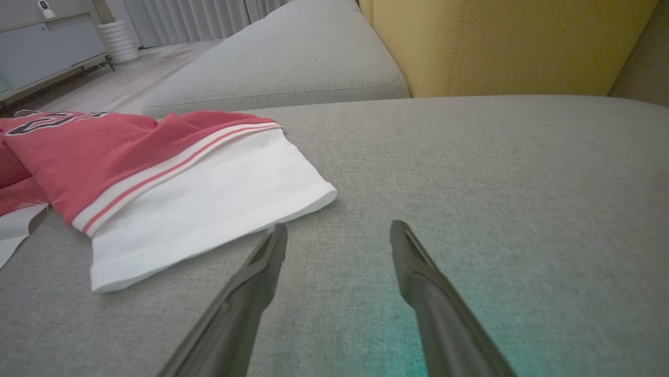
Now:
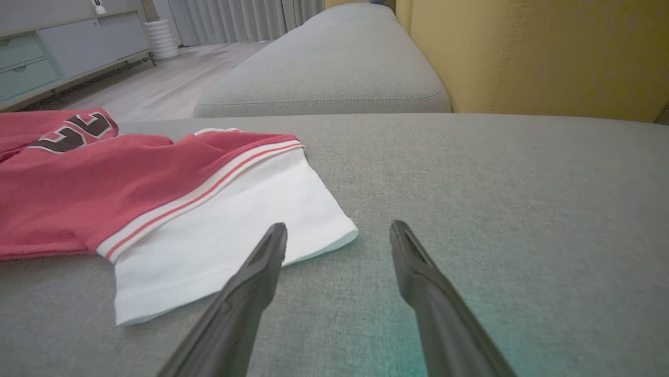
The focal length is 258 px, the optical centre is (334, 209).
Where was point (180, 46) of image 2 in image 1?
[139, 48]
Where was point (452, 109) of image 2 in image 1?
[411, 93]
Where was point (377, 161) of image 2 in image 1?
[312, 152]
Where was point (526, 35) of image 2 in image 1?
[473, 14]
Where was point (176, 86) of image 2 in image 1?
[136, 89]
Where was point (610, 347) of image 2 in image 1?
[545, 342]
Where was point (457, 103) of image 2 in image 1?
[415, 88]
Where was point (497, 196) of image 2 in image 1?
[434, 181]
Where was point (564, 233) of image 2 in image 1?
[500, 216]
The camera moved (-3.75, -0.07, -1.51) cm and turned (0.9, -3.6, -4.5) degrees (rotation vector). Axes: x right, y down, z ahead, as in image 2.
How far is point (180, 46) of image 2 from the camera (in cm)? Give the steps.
Same point in image 1: (139, 48)
Lens distortion: too large to triangulate
Depth ≈ 341.0 cm
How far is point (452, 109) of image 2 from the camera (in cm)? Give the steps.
Same point in image 1: (411, 93)
Lens distortion: small
Corrected for the turn = (411, 93) rotated by (-0.9, 3.6, 4.5) degrees = (437, 102)
Parallax in x = 437 − 452 = -15 px
Pixels from centre = 437 − 334 = 103 px
Depth = (focal length × move right − pixels from centre × move ahead) ÷ parallax = (258 × (-3.75) − 103 × (-1.51)) ÷ (-15) = (-967.5 − (-155.53)) ÷ (-15) = -811.97 ÷ (-15) = 54.1 cm
